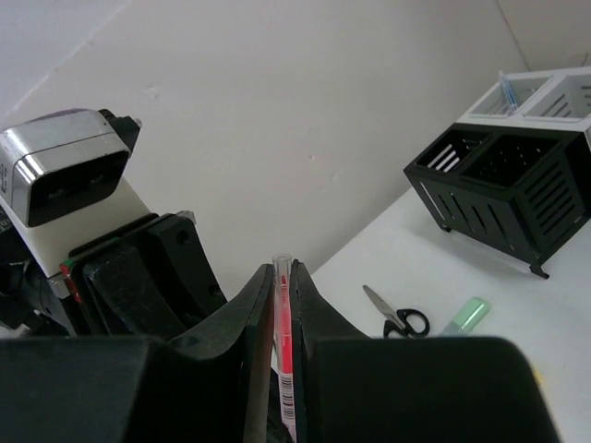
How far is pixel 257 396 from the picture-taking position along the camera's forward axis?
0.224 ft

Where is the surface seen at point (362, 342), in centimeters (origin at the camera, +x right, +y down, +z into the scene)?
(0.6, 1.1, 3.3)

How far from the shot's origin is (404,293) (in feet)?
1.772

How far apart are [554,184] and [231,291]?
56.8 centimetres

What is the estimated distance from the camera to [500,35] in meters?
0.709

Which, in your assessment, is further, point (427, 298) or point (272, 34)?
point (272, 34)

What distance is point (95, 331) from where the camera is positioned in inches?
6.72

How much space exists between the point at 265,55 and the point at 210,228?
1.061ft

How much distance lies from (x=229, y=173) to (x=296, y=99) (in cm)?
18.1

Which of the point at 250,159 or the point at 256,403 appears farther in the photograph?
the point at 250,159

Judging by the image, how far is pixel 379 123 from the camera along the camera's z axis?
27.75 inches

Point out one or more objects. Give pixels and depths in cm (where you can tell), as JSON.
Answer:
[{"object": "white organiser", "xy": [545, 93], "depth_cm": 44.3}, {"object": "black organiser", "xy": [508, 185]}, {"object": "green marker", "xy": [466, 316], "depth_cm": 43.2}, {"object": "blue pen", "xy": [506, 88], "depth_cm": 51.7}]

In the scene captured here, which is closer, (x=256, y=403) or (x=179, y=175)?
(x=256, y=403)

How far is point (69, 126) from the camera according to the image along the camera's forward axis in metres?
0.144

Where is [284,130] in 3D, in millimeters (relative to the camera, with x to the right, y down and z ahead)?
(-23, -171, 667)

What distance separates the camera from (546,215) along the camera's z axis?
39.7 centimetres

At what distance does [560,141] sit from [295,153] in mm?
419

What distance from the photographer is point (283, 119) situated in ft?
2.168
